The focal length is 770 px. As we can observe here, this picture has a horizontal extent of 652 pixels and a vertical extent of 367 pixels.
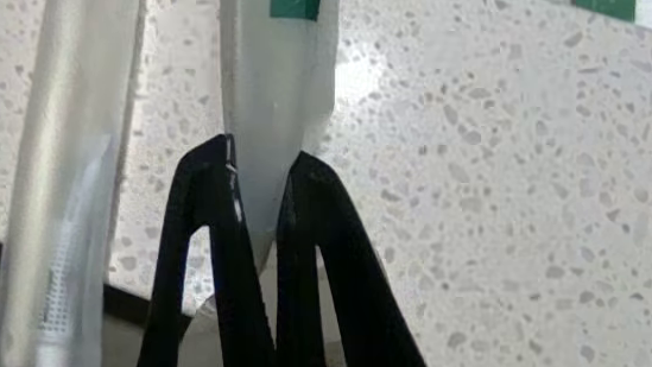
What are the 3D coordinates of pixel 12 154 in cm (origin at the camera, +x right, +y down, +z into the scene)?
(-9.9, -0.9, 23.0)

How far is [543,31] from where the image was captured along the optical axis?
0.25 meters

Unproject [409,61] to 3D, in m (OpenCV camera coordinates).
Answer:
(0.024, -0.038, 0.244)

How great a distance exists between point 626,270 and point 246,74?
0.15m

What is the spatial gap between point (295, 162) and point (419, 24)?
131 mm

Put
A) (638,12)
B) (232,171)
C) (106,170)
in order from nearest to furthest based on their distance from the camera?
(232,171)
(106,170)
(638,12)

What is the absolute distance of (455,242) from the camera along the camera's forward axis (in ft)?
0.77

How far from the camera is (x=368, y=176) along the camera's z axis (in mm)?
236

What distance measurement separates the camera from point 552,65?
247mm

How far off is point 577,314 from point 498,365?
2.7 cm

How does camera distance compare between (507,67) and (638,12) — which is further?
(638,12)

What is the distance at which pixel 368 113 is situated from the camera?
0.24m

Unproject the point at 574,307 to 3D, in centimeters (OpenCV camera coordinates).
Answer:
(6.9, 3.5, 23.2)

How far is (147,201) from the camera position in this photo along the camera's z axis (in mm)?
230

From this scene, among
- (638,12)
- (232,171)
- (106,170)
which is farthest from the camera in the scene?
(638,12)

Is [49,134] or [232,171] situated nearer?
[232,171]

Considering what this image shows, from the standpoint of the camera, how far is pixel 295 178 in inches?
4.96

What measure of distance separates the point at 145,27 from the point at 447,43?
0.310 feet

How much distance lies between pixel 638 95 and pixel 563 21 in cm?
3.1

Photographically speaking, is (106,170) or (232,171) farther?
(106,170)

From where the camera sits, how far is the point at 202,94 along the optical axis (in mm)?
238

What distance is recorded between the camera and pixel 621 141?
9.57 inches
